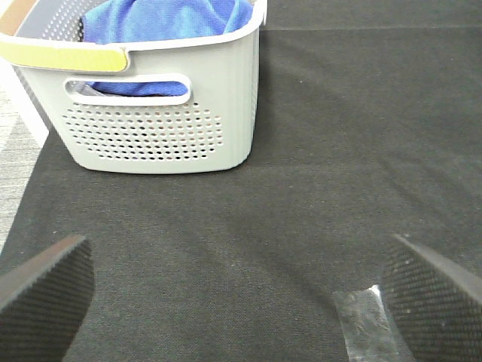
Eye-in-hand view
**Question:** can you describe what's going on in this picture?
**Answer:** a pale plastic basket with blue cloth in it sits on a dark, fabric-like surface. two ridged gripper fingers poke in from the lower corners, and there's a shiny greyish patch near the right one. most of the dark surface is empty.

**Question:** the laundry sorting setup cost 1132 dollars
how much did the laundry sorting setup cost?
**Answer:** 1132 dollars

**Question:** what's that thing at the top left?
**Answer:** a plastic basket holding blue cloth

**Question:** The pale grey perforated plastic basket at (157,128) on the left side of the tool? Reply YES or NO.
**Answer:** YES

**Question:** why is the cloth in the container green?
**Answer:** it's not green, it's blue

